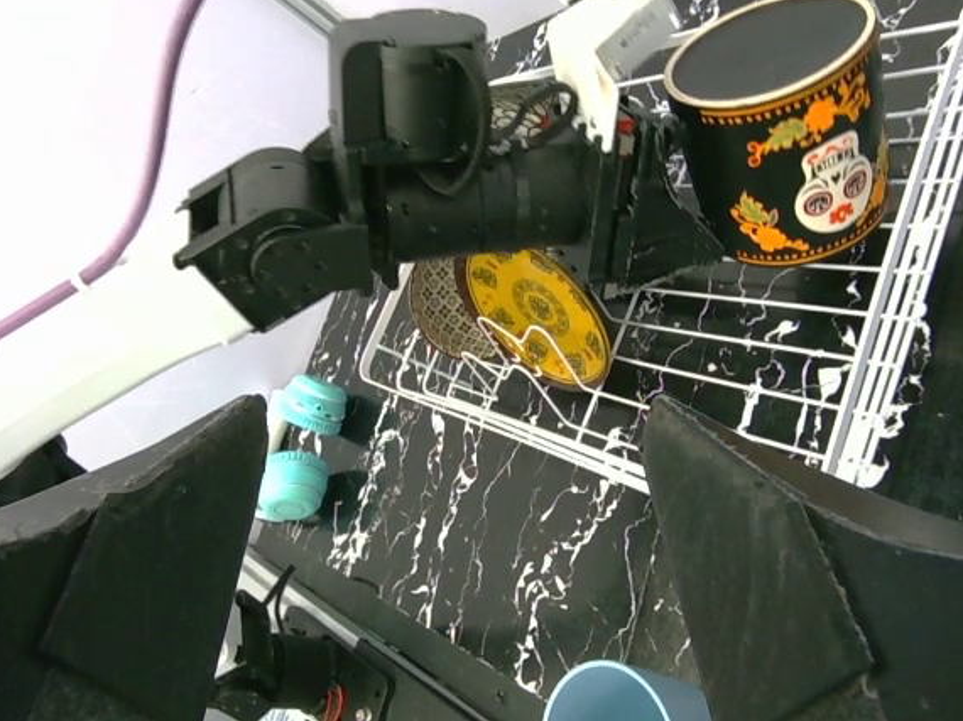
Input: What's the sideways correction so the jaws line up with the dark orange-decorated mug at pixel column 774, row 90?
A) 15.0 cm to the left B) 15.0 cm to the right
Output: B) 15.0 cm to the right
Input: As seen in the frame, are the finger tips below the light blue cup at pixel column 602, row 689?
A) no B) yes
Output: A) no
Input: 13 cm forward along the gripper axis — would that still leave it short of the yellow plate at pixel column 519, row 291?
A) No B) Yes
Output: B) Yes
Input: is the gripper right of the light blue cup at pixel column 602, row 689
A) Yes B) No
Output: B) No
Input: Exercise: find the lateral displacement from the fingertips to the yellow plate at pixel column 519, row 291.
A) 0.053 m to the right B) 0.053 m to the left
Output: A) 0.053 m to the right
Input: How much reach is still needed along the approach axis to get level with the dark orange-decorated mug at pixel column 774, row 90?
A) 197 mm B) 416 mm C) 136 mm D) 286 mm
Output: A) 197 mm
